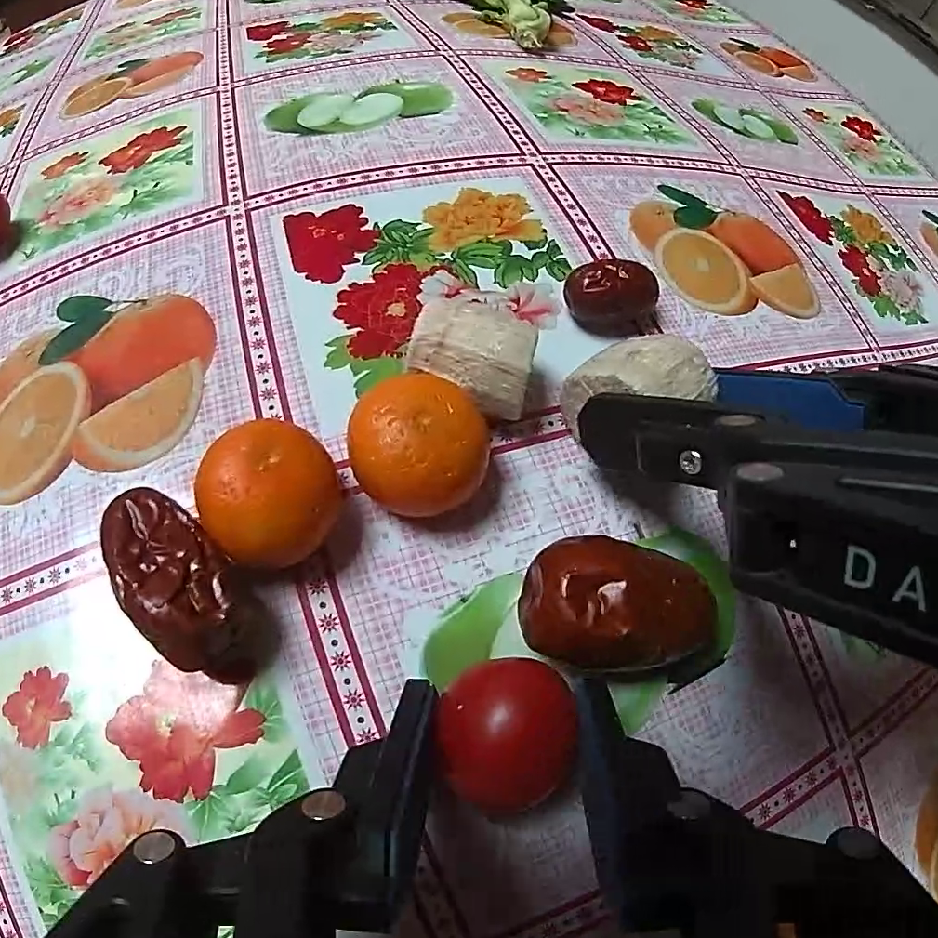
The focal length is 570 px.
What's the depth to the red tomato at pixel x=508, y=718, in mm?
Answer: 106 mm.
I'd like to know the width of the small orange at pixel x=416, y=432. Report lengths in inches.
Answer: 1.3 in.
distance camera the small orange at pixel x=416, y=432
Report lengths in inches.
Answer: 4.9 in.
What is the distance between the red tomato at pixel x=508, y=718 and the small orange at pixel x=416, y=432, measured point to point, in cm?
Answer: 6.4 cm.
